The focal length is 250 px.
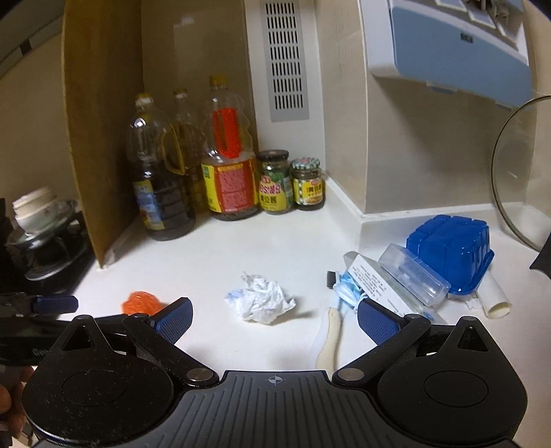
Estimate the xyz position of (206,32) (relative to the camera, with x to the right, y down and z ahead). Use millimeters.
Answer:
(-160, -492, 456)

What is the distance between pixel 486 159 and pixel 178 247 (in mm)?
604

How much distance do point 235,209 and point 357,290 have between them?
0.310 metres

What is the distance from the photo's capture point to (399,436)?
3.5 centimetres

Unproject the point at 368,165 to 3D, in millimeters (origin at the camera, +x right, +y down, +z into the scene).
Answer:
(134, -102, 336)

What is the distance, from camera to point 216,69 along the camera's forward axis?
0.492m

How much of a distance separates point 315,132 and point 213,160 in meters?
0.228

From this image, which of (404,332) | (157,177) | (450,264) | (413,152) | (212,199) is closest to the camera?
(404,332)

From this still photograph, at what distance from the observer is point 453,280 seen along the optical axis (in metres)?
0.257

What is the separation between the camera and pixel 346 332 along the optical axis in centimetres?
26.4

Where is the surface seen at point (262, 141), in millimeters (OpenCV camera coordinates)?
(-23, -208, 526)

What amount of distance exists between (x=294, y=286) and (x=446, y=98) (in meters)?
0.368

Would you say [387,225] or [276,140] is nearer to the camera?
[387,225]

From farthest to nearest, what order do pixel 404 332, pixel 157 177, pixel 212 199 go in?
pixel 212 199 → pixel 157 177 → pixel 404 332

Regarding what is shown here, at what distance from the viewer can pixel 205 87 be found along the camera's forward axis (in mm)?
508

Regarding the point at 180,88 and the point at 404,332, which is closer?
the point at 404,332

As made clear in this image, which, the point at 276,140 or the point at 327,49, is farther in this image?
the point at 276,140

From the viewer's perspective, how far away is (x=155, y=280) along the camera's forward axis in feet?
1.225

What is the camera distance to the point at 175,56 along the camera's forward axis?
487 millimetres

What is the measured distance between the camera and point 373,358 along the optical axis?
64mm

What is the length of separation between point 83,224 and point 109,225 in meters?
0.178

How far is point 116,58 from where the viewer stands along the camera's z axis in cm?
37.0

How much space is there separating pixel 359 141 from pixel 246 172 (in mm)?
228
